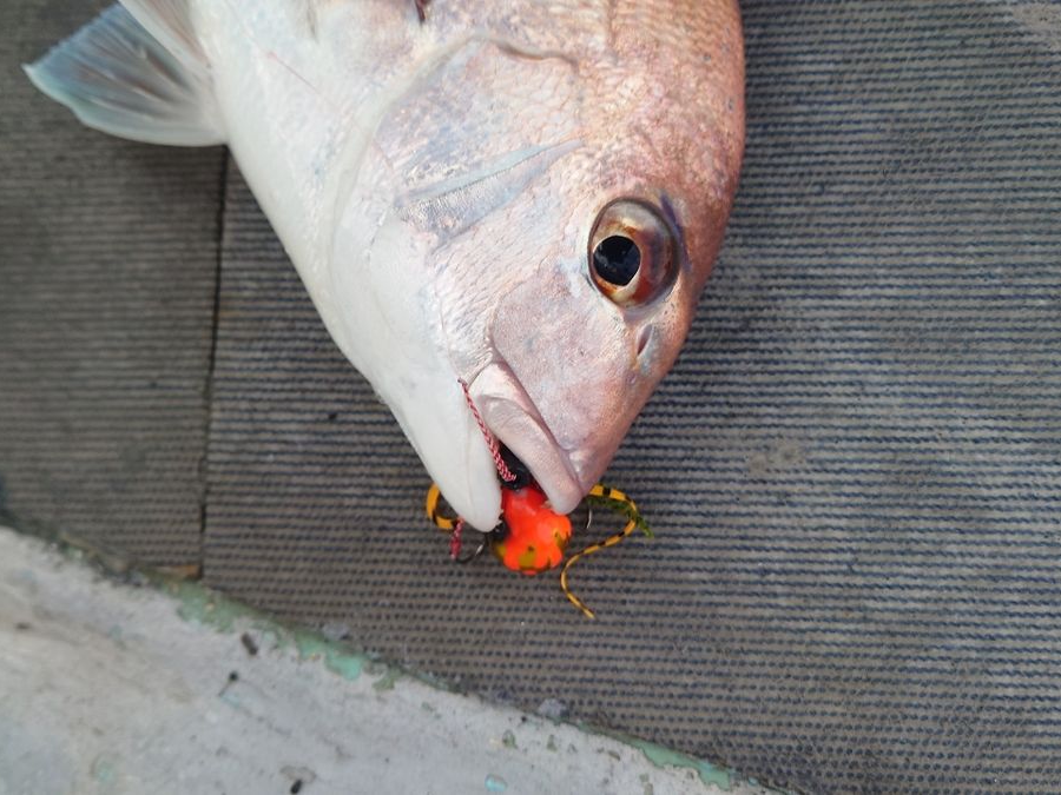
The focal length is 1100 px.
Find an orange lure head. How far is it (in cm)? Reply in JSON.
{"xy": [532, 532], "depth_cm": 30.9}
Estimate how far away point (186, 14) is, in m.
0.292
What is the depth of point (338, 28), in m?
0.265
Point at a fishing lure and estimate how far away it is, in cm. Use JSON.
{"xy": [539, 532], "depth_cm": 30.9}
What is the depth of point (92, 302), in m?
0.348
